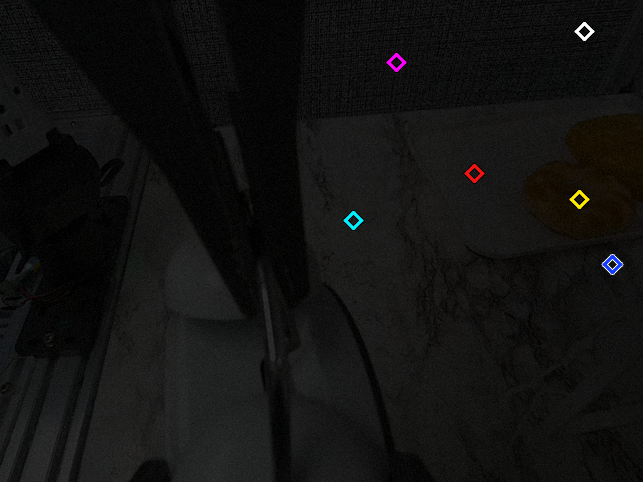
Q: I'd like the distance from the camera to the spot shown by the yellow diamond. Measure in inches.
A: 19.9
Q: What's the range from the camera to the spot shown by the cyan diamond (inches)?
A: 20.1
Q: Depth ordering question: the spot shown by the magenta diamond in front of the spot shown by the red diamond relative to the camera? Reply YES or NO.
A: NO.
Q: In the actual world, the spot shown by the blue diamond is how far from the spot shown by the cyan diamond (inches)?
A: 10.5
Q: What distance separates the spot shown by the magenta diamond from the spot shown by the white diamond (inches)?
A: 11.2
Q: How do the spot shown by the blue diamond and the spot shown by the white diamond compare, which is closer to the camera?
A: spot shown by the blue diamond
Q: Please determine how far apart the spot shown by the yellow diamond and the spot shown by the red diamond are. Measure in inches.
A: 4.5
